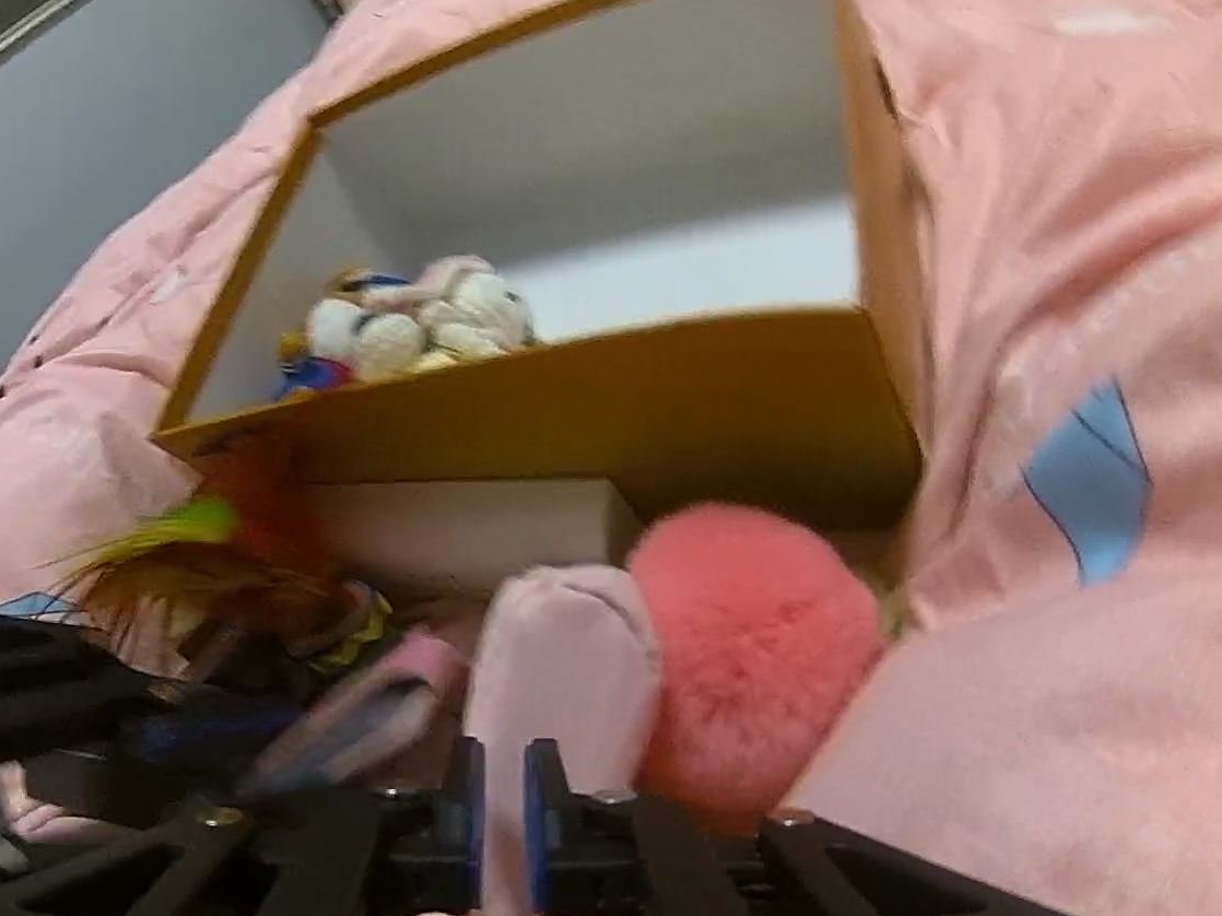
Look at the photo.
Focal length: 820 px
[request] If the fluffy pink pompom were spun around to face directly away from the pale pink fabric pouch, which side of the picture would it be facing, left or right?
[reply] right
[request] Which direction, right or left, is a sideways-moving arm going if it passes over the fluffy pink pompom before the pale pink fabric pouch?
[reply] left
